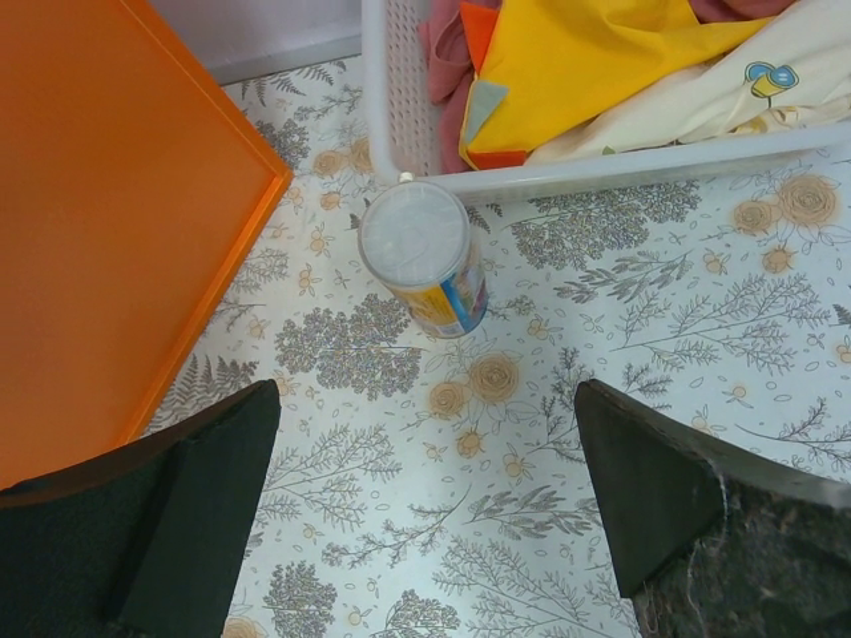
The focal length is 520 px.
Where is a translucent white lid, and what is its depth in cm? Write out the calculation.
Pixel: (415, 229)
Endpoints: (359, 233), (468, 233)
Apparent size = 468 − 359 = 109 px
Actual size ≈ 6.4 cm
Depth = focal length × actual size ÷ apparent size = 520 × 6.4 ÷ 109 = 30.5 cm
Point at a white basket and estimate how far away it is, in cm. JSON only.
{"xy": [400, 112], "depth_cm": 39.4}
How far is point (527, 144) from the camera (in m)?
0.356
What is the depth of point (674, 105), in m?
0.321
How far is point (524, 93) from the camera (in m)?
0.349
